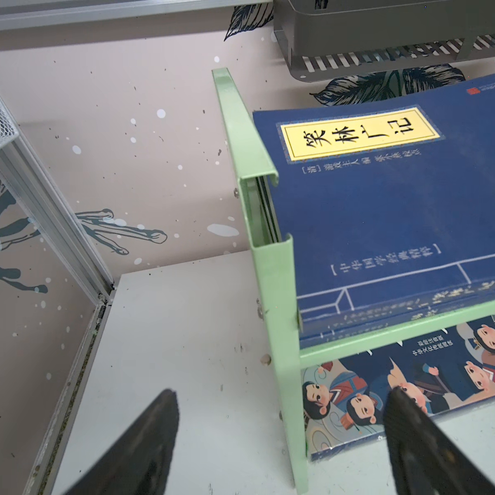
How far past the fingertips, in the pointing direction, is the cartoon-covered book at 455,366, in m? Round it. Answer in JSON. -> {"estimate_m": 0.11}
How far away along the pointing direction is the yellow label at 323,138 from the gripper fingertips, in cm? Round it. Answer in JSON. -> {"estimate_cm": 11}
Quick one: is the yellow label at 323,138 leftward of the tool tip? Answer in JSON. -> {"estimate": false}
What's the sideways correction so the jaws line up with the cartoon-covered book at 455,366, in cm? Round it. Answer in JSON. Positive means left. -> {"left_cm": -16}
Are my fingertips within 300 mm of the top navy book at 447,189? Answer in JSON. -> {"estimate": true}
